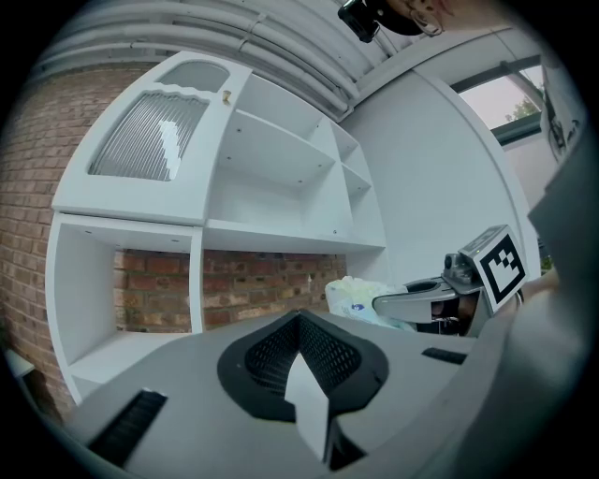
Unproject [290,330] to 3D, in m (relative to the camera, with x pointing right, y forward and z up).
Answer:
(-0.006, 0.093, -0.067)

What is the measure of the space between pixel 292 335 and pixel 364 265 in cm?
68.4

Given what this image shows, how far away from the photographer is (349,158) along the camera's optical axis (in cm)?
77.7

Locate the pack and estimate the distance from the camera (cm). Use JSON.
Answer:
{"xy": [358, 297], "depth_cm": 17.1}

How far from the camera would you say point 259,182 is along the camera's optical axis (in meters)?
0.548

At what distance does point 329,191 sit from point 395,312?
1.522 feet

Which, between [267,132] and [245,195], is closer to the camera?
[267,132]

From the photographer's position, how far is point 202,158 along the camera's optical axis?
0.645ft

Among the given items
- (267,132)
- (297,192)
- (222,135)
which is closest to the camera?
(222,135)

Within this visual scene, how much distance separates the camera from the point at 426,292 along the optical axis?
126mm

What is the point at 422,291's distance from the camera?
0.134 metres

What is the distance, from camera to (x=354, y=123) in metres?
1.117

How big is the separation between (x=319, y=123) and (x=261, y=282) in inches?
31.57

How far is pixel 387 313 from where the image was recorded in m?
0.148

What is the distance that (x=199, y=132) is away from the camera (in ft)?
0.645

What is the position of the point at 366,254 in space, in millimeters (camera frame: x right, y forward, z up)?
(342, 681, -77)

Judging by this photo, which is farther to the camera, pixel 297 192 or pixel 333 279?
pixel 333 279

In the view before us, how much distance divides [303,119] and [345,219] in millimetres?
553
